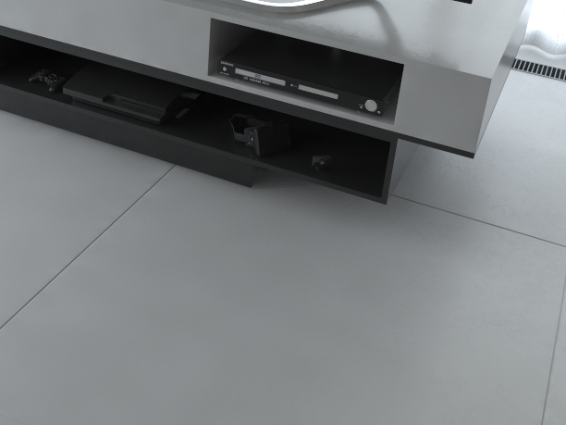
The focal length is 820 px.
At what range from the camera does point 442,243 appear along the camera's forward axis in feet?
6.90

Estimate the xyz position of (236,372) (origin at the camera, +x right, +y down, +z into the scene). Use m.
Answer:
(-0.09, 0.31, 1.68)

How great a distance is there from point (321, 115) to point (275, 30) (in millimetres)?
234

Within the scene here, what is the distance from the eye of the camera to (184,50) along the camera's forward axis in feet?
6.60

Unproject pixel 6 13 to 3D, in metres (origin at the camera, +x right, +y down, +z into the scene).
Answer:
(-0.76, -0.54, 2.18)

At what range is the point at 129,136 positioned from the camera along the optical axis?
230cm

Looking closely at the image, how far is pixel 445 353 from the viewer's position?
5.86ft

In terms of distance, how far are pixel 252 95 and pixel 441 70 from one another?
1.58 feet

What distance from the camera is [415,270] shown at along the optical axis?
2.00 m

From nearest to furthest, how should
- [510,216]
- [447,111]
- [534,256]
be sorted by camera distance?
1. [447,111]
2. [534,256]
3. [510,216]

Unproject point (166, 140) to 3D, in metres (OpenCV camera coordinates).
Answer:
(-0.32, -0.20, 2.25)

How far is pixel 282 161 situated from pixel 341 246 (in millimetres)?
263

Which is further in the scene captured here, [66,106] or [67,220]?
[66,106]

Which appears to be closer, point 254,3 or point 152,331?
point 152,331

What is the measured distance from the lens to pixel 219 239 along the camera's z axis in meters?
2.03

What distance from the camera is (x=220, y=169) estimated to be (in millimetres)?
2231

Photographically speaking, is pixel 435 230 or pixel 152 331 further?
pixel 435 230

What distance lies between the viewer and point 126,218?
2067 mm

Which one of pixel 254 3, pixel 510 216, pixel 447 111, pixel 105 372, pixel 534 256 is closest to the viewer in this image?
pixel 105 372

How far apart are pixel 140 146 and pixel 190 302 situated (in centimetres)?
63

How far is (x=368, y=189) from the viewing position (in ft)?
6.68

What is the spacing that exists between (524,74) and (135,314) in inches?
74.1

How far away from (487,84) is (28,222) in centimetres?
114
